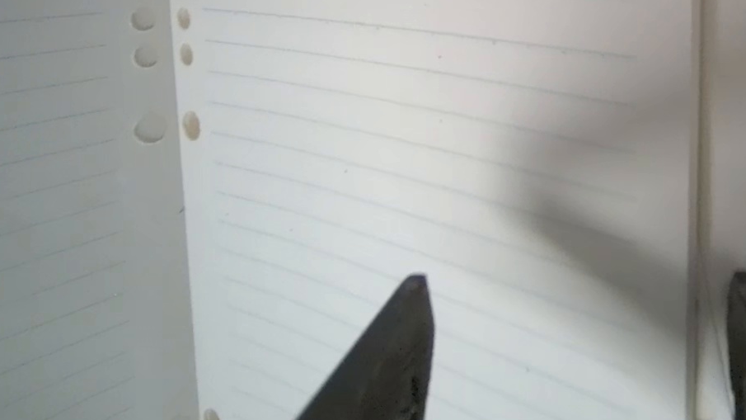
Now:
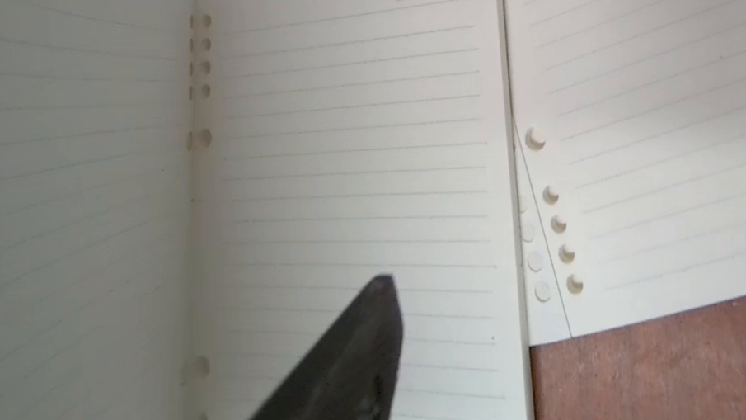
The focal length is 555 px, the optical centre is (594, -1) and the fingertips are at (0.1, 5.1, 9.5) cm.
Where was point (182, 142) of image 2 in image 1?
[152, 129]
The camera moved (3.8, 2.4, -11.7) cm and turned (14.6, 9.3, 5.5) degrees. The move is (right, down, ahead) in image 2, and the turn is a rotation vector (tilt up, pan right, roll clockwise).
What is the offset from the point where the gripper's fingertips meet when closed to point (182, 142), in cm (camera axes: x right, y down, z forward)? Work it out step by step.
Match in image 1: (152, 129)
Lens distortion: small
Corrected for the turn = (152, 129) rotated by (-14.6, -9.3, -5.5) degrees = (-64, 395)
Shift in y = 395 - 142 = 253 px
Pixels from centre = 395 - (-1) = 396 px
Depth = (focal length * move down - pixels from centre * move ahead) / shift = (555 * 2.4 - 396 * (-11.7)) / 253 = (1332 - (-4633.2)) / 253 = 5965.2 / 253 = 23.6 cm
Right of the camera ~ -17.5 cm
Down from the camera ~ 5.7 cm
Offset = (right, down, depth) - fingertips = (-17.5, 5.7, 23.6) - (0.1, 5.1, 9.5) = (-17.6, 0.6, 14.1) cm
Between the fingers? no
